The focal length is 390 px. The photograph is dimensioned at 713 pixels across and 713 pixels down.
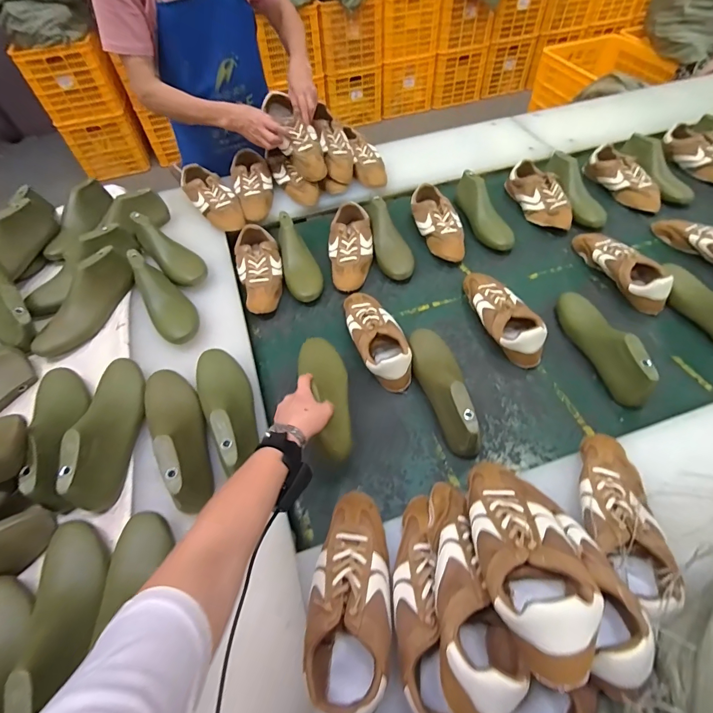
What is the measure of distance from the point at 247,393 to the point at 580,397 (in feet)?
2.15

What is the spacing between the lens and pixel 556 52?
1.85 m

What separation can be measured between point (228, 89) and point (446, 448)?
3.659ft

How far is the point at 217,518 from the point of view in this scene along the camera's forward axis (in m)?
0.38

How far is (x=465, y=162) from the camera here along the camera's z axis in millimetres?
1207

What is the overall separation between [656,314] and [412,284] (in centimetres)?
53.7

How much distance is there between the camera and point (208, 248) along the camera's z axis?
0.99 m

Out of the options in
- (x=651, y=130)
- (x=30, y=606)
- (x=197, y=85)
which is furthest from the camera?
(x=651, y=130)

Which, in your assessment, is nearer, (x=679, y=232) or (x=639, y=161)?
(x=679, y=232)

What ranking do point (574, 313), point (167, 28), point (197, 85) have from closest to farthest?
point (574, 313) < point (167, 28) < point (197, 85)

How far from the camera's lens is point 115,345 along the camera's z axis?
2.680 ft

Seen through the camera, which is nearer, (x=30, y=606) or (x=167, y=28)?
(x=30, y=606)

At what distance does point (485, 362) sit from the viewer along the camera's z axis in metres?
0.80

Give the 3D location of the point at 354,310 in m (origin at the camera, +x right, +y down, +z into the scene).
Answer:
(-0.004, -0.100, 0.842)

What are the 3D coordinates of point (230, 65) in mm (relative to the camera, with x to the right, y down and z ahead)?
(-340, -784, 1051)

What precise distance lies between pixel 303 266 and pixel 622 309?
735mm

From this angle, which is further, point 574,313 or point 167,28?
point 167,28

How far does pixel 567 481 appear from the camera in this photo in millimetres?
617

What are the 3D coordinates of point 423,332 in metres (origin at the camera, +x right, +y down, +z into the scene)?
(0.138, -0.050, 0.800)

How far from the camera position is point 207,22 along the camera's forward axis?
96.0cm

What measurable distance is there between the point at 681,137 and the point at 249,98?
130.4 cm

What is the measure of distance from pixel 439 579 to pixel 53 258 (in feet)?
3.58

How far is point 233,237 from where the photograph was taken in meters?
1.04
